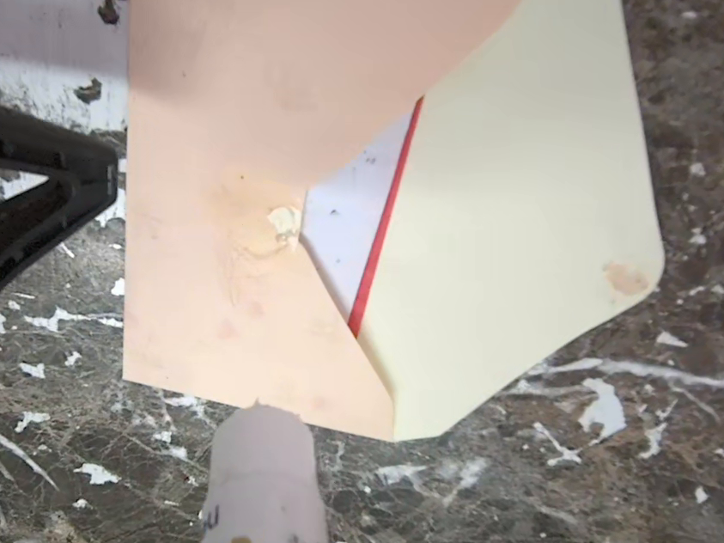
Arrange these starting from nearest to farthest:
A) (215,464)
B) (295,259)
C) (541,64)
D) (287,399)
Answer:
(215,464), (541,64), (295,259), (287,399)

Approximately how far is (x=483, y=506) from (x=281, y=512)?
176mm

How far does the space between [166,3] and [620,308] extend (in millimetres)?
170

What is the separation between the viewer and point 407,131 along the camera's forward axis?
18.7 cm

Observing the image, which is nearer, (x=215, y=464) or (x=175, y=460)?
(x=215, y=464)

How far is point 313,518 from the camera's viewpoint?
0.099 m

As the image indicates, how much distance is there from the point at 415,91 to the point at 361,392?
0.104 metres

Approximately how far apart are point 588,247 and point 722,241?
40 mm

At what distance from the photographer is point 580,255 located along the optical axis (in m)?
0.205

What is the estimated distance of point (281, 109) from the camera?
0.182m

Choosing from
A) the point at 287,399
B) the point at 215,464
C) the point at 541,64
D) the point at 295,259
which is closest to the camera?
the point at 215,464

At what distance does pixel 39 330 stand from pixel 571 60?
0.673ft

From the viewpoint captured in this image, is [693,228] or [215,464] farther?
[693,228]

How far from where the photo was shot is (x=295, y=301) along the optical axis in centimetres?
20.9

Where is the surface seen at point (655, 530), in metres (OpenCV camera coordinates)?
(0.118, 0.101, 0.255)

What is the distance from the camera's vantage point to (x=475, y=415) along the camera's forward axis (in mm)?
232

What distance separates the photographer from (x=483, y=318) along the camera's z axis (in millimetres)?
215

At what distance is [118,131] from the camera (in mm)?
187

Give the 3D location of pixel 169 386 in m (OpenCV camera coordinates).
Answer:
(-0.079, 0.044, 0.223)

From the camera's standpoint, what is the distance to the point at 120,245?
0.662 ft

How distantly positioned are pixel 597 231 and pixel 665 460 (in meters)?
0.098

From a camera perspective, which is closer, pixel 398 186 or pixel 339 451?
pixel 398 186

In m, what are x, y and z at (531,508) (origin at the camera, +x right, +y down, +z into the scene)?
(0.068, 0.094, 0.251)
